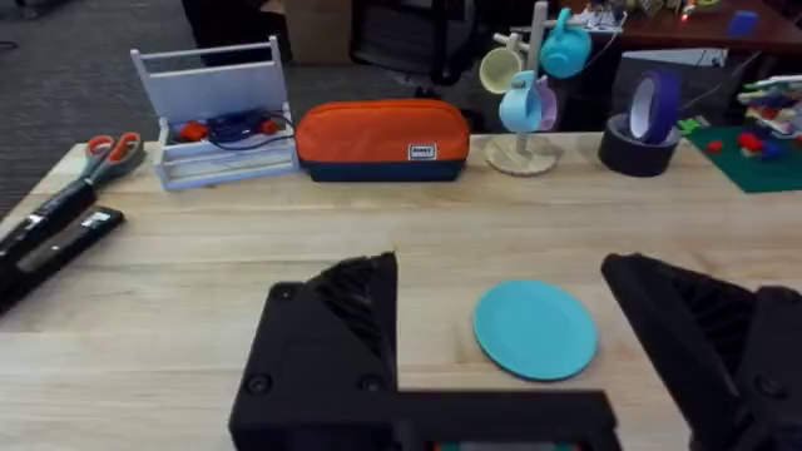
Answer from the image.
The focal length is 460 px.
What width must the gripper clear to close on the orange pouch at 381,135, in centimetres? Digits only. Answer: 10.6
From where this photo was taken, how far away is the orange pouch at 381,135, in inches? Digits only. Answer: 23.4
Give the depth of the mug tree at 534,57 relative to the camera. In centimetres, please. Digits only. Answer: 56.4
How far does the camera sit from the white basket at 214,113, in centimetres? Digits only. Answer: 68.3
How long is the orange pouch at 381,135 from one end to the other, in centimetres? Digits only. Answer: 23.2
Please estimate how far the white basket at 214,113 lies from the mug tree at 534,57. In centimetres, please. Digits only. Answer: 46.0
